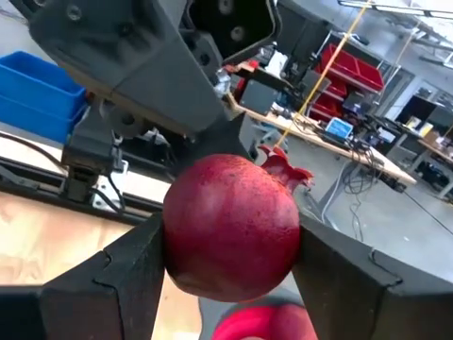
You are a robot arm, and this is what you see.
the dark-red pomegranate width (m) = 0.042
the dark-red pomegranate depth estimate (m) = 0.083
